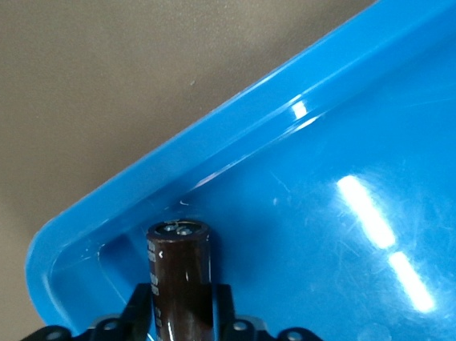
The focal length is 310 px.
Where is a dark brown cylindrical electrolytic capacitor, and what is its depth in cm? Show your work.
Pixel: (180, 290)
Opposite edges: (151, 292), (211, 288)
Size in pixels = sqrt((211 - 151)**2 + (292 - 288)**2) = 60 px
Real size ~ 2.7 cm
Distance from the camera = focal length * real size / size in pixels = 310 * 2.7 / 60 = 13.9 cm
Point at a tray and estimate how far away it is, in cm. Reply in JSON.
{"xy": [328, 264], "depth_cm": 15.2}
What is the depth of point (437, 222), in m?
0.138
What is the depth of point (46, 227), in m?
0.136
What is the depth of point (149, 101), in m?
0.149
